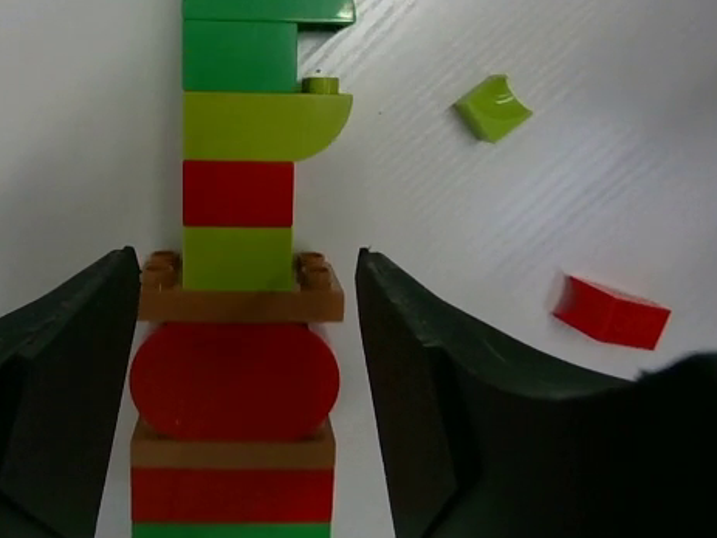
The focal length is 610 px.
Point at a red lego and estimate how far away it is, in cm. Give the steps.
Pixel: (612, 317)
Endpoints: (562, 300), (660, 333)
Size in the image = √((660 − 562)² + (333 − 300)²) = 103 px
True size ≈ 3.4 cm
Distance = focal length × true size ÷ size in the image = 610 × 3.4 ÷ 103 = 20.1 cm
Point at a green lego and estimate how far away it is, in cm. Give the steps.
Pixel: (491, 110)
Endpoints: (476, 87), (509, 130)
Size in the image = √((509 − 476)² + (130 − 87)²) = 54 px
True size ≈ 1.7 cm
Distance = focal length × true size ÷ size in the image = 610 × 1.7 ÷ 54 = 19.2 cm
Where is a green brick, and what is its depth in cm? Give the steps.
Pixel: (147, 534)
Endpoints: (132, 535), (330, 535)
Size in the image = 330 − 132 = 198 px
True size ≈ 6.2 cm
Distance = focal length × true size ÷ size in the image = 610 × 6.2 ÷ 198 = 19.1 cm
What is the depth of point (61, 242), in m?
0.203
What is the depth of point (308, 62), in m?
0.196
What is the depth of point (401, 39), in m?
0.196
